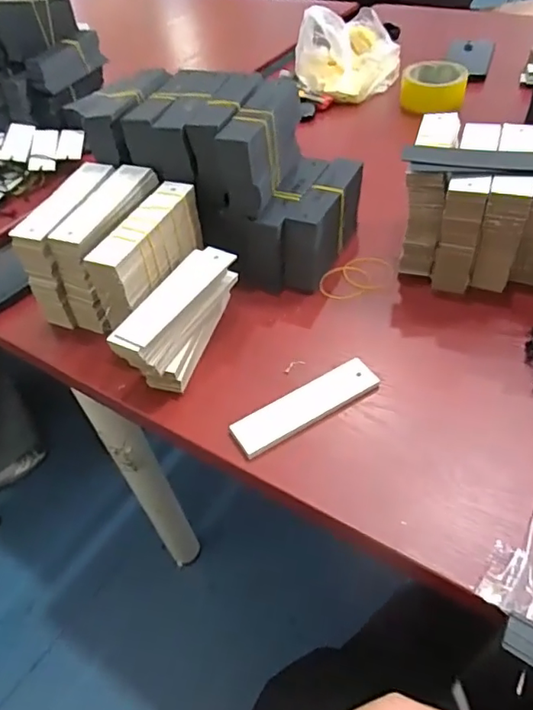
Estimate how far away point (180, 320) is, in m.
0.453
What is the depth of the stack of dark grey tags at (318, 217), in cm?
56.1
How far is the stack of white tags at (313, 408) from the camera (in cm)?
43.7
